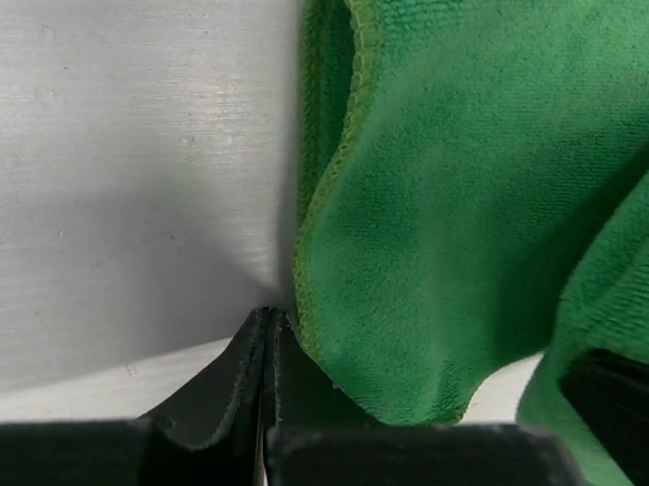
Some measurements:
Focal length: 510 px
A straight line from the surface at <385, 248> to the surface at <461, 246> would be 1.2 inches long.
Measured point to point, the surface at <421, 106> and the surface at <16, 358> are 4.7 inches apart.
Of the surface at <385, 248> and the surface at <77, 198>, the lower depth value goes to the surface at <77, 198>.
